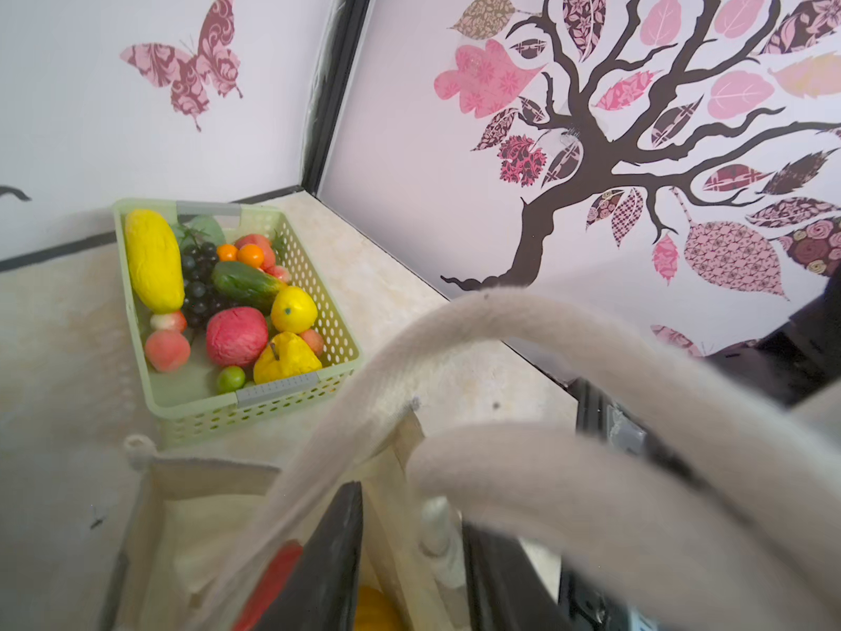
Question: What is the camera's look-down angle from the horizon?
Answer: 37°

